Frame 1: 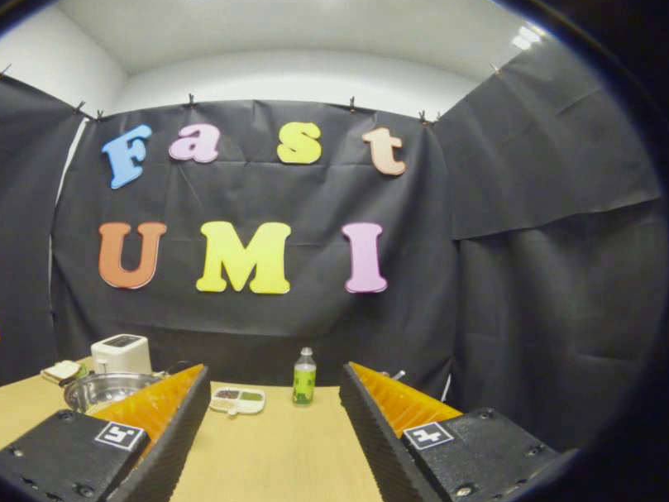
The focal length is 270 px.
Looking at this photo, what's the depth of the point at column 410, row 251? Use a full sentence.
The point at column 410, row 251 lies at roughly 111.2 cm from the camera.
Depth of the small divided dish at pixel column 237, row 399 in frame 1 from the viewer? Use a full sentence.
The small divided dish at pixel column 237, row 399 in frame 1 lies at roughly 63.6 cm from the camera.
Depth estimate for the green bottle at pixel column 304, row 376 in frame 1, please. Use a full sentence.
The distance from the camera to the green bottle at pixel column 304, row 376 in frame 1 is 66.2 cm.
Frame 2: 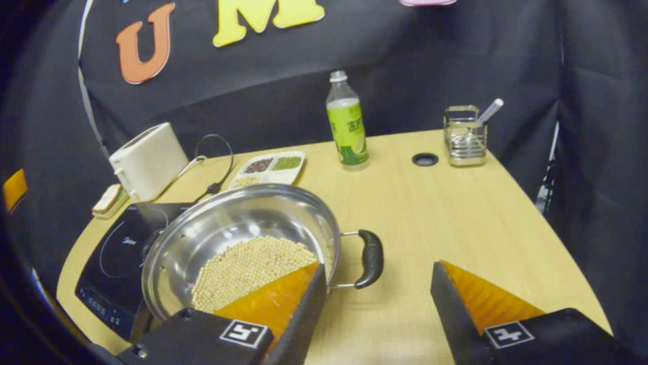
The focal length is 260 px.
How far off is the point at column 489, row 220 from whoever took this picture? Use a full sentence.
The distance between the lens and the point at column 489, row 220 is 29.4 cm.
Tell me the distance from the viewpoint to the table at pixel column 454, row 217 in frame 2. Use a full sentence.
The distance between the lens and the table at pixel column 454, row 217 in frame 2 is 32.4 cm.
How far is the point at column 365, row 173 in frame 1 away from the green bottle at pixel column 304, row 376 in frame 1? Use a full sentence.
Between the point at column 365, row 173 in frame 1 and the green bottle at pixel column 304, row 376 in frame 1, the distance is 95.7 cm.
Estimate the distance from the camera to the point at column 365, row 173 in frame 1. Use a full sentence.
Looking through the camera, the point at column 365, row 173 in frame 1 is about 115.8 cm away.
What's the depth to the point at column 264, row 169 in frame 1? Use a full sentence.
In camera coordinates, the point at column 264, row 169 in frame 1 has a depth of 107.9 cm.
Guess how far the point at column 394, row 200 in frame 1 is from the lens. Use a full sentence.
As far as I can tell, the point at column 394, row 200 in frame 1 is 113.3 cm from the camera.
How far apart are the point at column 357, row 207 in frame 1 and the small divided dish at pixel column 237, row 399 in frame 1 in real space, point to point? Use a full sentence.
distance from the point at column 357, row 207 in frame 1 to the small divided dish at pixel column 237, row 399 in frame 1 is roughly 93.5 cm
